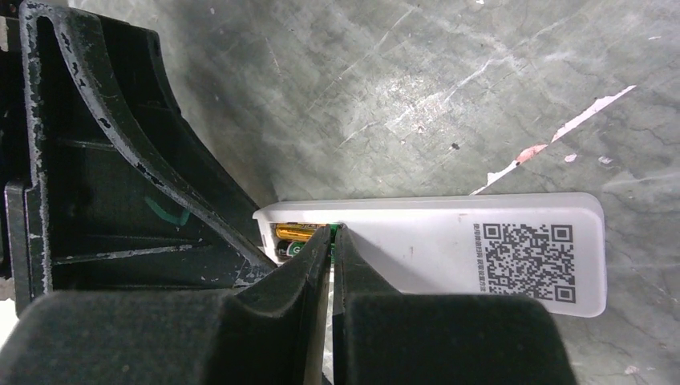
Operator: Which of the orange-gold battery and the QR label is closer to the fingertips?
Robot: The orange-gold battery.
